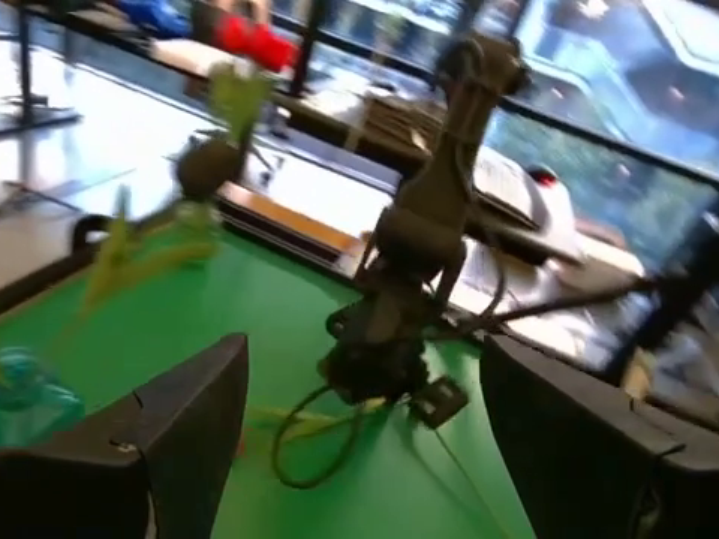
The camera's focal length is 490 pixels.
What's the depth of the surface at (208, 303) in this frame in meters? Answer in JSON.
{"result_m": 0.64}
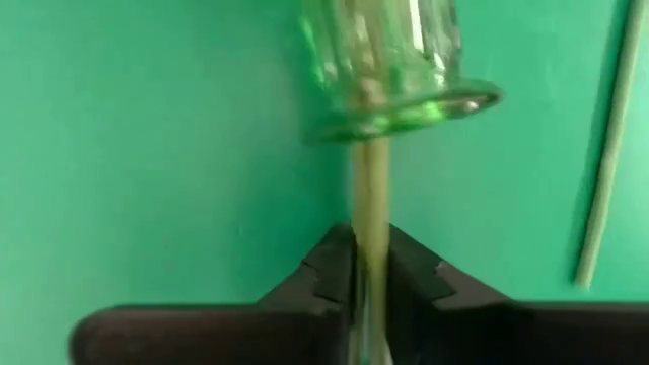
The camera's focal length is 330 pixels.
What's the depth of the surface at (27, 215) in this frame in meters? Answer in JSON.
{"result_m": 0.10}
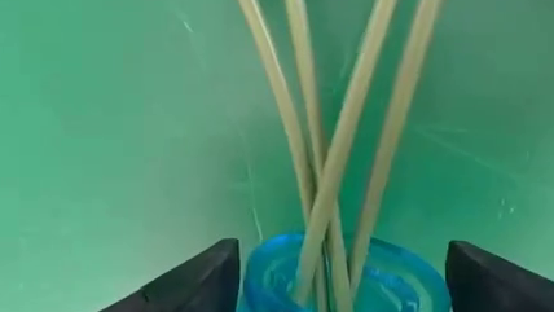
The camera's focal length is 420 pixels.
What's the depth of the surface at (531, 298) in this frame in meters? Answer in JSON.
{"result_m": 0.07}
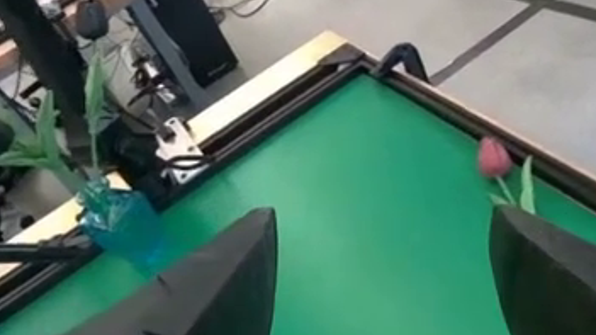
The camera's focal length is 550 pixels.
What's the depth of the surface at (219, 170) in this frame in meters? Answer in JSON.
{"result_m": 0.82}
